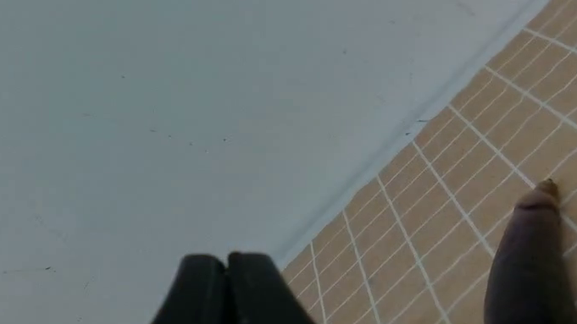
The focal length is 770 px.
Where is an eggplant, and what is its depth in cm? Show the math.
Pixel: (533, 301)
Opposite edges: (484, 304), (573, 286)
Apparent size = √((573 − 484)² + (304 − 286)²) = 91 px
True size ≈ 4.3 cm
Distance from the camera = focal length × true size ÷ apparent size = 770 × 4.3 ÷ 91 = 36.4 cm
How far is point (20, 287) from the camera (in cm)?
71.1
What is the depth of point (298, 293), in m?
0.69
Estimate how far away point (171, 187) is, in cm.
70.8
